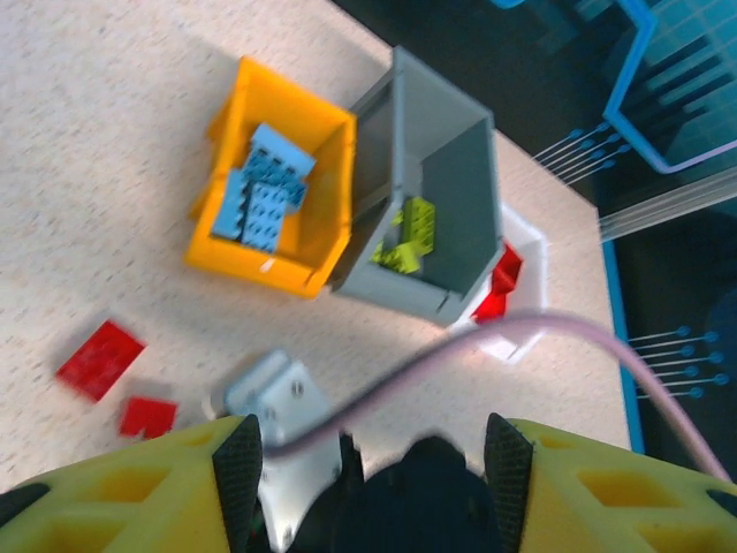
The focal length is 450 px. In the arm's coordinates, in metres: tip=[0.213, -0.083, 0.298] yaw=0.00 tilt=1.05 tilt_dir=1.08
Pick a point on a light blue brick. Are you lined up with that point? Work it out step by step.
Light blue brick: pixel (267, 202)
Where the gripper would land if lowered straight down: (109, 452)
Gap right in the picture ≈ 0.076 m
Gap up in the picture ≈ 0.210 m
Picture right, in the arm's axes = (cos(yaw), sin(yaw)) = (cos(0.00), sin(0.00)) = (1.000, 0.000)
Picture up, in the arm's axes = (-sin(yaw), cos(yaw)) = (0.000, 1.000)
Move = gap right × picture right + gap up × picture up = 0.076 × (1.000, 0.000) + 0.210 × (0.000, 1.000) = (0.076, 0.210) m
Target = tip + move = (0.213, -0.083) + (0.076, 0.210) = (0.289, 0.127) m
Distance to move = √(0.076² + 0.210²) = 0.223 m
Lined up (within 0.02 m)? 0.223 ≥ 0.02, so no
